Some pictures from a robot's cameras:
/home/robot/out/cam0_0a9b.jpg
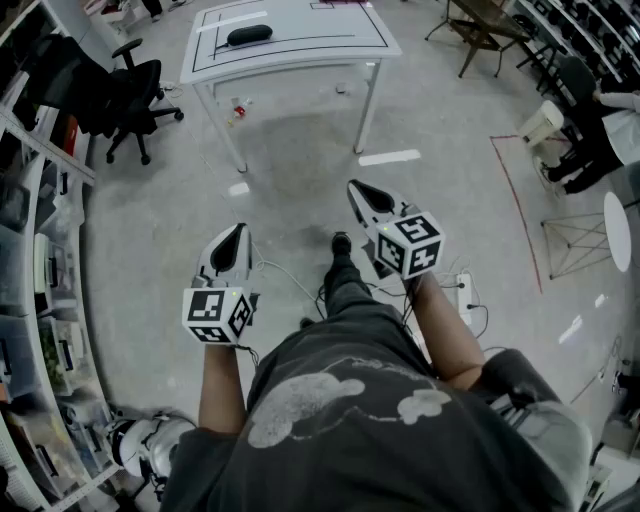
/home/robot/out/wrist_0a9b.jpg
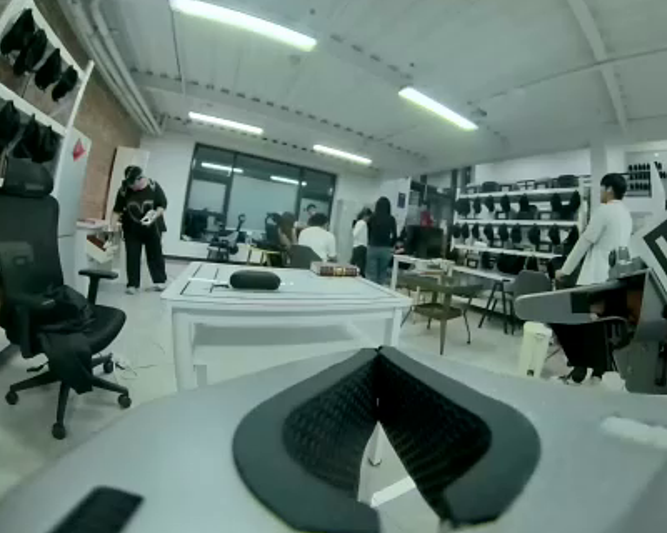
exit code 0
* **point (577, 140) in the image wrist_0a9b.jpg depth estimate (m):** 2.26
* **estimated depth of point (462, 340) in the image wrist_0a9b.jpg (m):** 2.51
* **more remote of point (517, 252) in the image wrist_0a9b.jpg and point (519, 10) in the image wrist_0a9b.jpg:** point (517, 252) in the image wrist_0a9b.jpg
